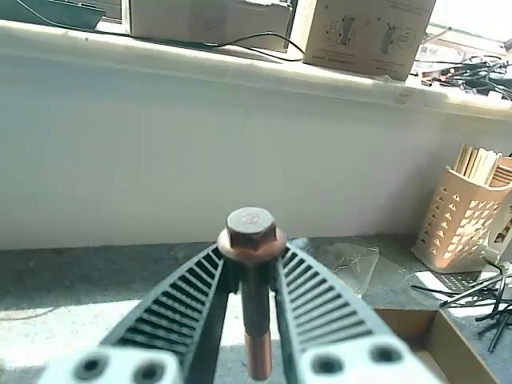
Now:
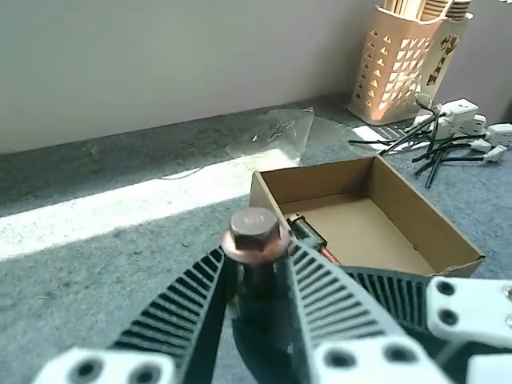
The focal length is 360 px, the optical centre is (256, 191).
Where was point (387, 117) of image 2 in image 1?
[452, 266]
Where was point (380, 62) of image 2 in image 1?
[448, 215]
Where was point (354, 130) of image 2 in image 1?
[416, 275]
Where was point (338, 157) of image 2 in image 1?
[399, 300]
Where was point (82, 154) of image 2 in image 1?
[169, 256]
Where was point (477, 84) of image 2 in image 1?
out of view
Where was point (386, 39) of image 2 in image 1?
[455, 197]
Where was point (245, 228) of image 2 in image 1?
moved
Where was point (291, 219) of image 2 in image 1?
hidden
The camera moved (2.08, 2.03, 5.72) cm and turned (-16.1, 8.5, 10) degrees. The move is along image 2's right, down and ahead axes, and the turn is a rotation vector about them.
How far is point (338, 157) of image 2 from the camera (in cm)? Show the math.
Same point in image 1: (399, 300)
Lens distortion: small
With the camera's turn undone = (399, 300) rotated by (16.1, -8.5, -10) degrees = (343, 174)
Disparity in y = 174 - 157 = 17 px
Pixels from centre = 174 - 191 = -17 px
Depth = (focal length * move down - pixels from centre * move ahead) / disparity = (360 * 2.03 - (-17) * 5.72) / 17 = (730.8 - (-97.24)) / 17 = 828.04 / 17 = 48.7 cm
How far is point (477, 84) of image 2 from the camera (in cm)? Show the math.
Same point in image 1: out of view, so can't triangulate
Depth ≈ 91.9 cm
